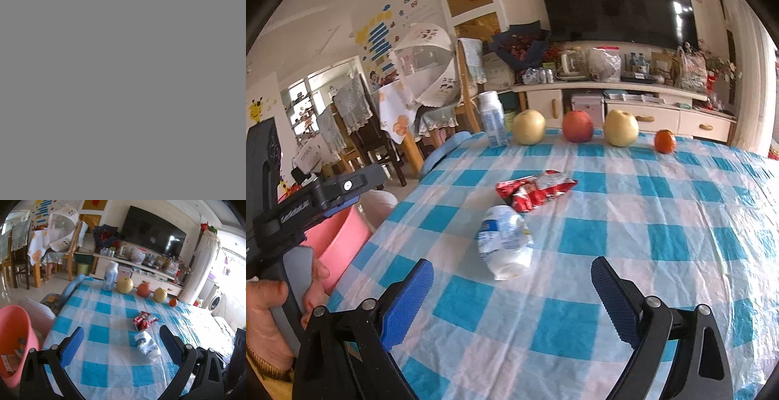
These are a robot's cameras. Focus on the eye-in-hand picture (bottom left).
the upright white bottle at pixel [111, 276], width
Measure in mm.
~55 millimeters
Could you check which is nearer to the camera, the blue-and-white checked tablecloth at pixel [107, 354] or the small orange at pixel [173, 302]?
the blue-and-white checked tablecloth
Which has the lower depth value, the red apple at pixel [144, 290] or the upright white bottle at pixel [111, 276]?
the upright white bottle
